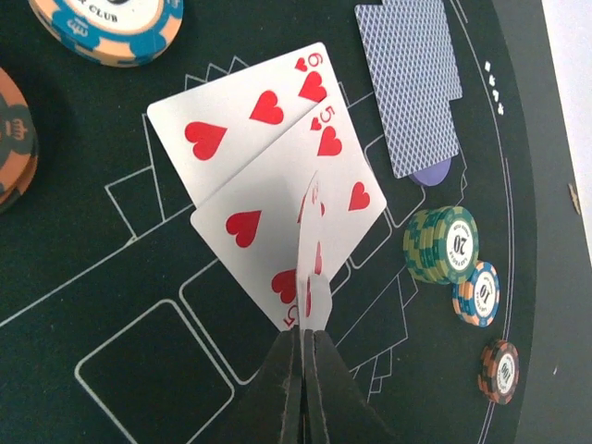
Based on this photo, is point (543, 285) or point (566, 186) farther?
point (566, 186)

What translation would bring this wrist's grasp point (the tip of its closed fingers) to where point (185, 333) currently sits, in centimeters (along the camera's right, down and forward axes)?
(-3.8, 0.3, 2.4)

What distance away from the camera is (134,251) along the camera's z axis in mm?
110

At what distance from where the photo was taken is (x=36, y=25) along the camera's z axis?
9.6cm

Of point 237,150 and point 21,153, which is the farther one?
point 237,150

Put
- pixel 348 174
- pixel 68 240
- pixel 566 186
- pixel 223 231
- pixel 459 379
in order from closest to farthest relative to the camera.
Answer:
1. pixel 68 240
2. pixel 223 231
3. pixel 348 174
4. pixel 459 379
5. pixel 566 186

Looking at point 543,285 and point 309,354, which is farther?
point 543,285

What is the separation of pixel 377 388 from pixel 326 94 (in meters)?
0.140

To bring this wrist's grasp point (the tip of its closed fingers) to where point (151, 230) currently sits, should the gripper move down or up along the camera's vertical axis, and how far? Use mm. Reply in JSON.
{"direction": "up", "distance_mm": 31}

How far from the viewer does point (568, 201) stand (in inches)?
13.86

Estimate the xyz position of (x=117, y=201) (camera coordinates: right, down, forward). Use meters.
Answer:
(-0.052, -0.007, 0.108)

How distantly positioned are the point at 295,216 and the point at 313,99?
0.051 metres

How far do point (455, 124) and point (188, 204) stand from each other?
0.180 meters

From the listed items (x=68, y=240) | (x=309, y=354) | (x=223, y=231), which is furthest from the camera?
(x=223, y=231)

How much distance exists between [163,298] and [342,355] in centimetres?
8.6

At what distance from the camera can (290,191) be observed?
0.145m

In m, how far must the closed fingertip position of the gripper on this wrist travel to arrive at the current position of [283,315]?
0.047

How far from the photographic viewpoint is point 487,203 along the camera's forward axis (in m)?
0.247

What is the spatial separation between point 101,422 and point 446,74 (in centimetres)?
23.6

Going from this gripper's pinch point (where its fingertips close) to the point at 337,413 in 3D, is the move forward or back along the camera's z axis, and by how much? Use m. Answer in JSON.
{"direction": "back", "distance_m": 0.041}

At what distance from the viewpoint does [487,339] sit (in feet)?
0.799

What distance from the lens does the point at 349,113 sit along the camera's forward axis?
0.549 feet

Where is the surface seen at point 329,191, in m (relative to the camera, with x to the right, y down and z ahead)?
(0.016, -0.014, 0.157)

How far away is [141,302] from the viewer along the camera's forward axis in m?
0.111

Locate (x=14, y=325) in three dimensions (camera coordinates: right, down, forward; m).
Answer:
(-0.072, 0.026, 0.092)

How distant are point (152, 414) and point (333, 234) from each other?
9.5cm

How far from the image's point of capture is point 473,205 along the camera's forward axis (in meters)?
0.235
